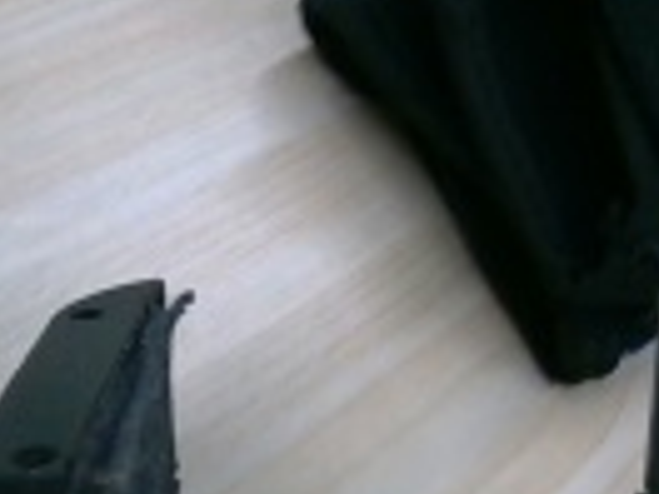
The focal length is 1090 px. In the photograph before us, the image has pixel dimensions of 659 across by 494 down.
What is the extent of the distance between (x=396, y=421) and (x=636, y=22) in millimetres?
63

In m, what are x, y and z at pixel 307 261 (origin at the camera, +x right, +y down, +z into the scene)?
(-0.003, 0.002, 0.147)

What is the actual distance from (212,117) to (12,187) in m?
0.031

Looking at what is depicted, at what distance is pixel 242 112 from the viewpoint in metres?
0.155

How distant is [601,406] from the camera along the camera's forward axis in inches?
6.10

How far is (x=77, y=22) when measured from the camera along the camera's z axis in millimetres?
151

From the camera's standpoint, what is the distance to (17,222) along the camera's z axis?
0.133 m

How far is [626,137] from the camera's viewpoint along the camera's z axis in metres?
0.147

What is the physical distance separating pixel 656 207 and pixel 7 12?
0.299 feet

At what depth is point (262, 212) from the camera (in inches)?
5.83

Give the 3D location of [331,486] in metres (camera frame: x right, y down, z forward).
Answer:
(0.000, 0.029, 0.132)

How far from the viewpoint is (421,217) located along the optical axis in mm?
159

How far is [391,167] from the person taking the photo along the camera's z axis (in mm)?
161

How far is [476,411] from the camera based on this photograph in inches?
5.74

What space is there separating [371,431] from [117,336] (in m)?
0.059

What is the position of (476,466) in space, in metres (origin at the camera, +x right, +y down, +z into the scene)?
(0.019, 0.029, 0.142)

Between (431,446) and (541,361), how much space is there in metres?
0.024

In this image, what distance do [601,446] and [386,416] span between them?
3.3 centimetres
